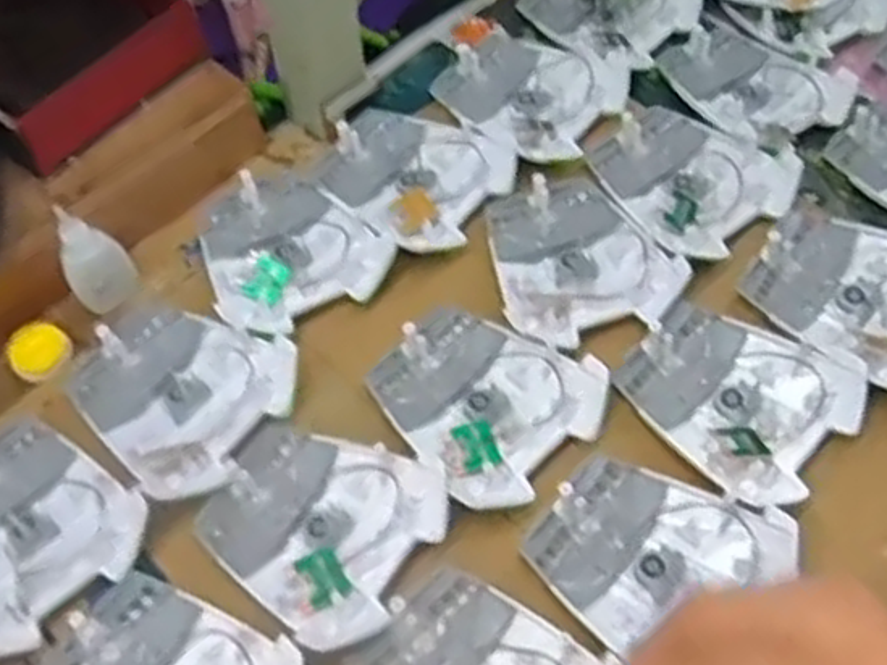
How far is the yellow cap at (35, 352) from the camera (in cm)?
58.8
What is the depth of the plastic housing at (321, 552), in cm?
50.6
